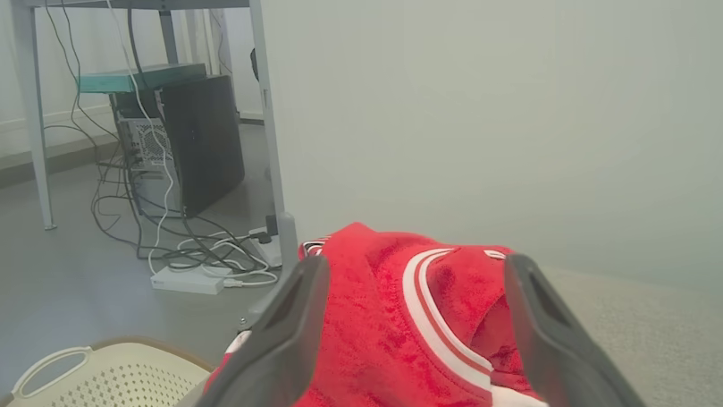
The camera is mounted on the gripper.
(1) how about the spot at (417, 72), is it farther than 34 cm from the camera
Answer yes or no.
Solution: yes
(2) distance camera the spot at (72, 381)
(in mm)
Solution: around 710 mm
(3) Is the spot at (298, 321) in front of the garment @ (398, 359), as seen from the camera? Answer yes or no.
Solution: yes
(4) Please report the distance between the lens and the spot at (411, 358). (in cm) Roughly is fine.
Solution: around 23 cm
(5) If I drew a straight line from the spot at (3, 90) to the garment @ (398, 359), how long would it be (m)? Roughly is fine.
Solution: around 2.64 m
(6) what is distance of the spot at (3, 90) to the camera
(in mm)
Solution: around 2208 mm
